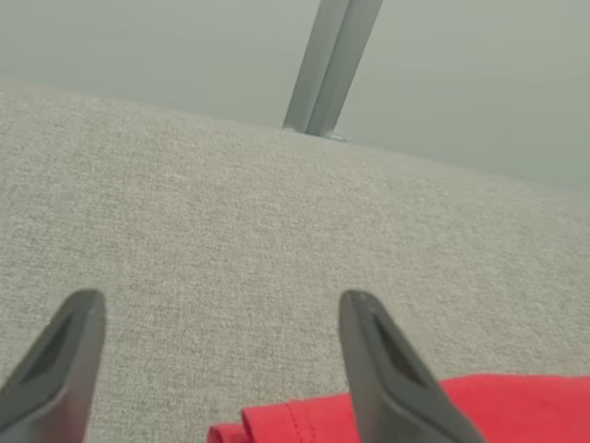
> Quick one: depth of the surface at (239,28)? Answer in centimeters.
67.9 centimeters
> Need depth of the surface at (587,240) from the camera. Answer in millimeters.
391 millimeters
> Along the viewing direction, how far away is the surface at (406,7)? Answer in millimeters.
713 millimeters
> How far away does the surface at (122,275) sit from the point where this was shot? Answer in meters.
0.228 meters
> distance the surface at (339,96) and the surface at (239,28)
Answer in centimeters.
15.3 centimeters
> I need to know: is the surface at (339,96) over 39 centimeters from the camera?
Yes
